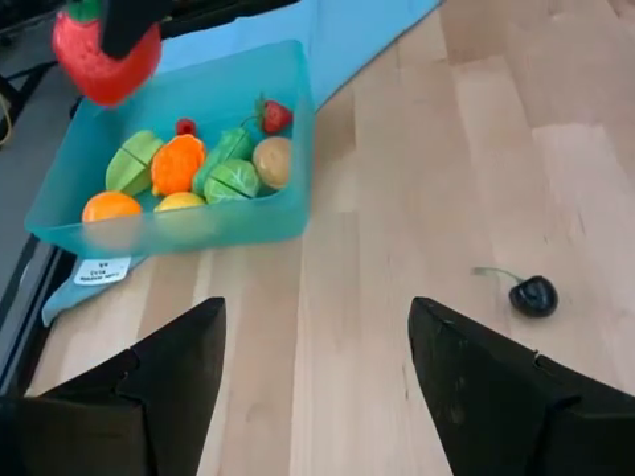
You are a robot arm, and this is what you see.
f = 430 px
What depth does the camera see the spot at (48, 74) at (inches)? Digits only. 101.8
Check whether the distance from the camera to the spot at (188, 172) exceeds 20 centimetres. yep
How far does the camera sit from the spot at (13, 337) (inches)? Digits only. 13.9
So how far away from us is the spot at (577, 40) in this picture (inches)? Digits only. 15.5
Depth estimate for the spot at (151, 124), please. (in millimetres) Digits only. 473
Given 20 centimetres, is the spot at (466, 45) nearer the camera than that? nope
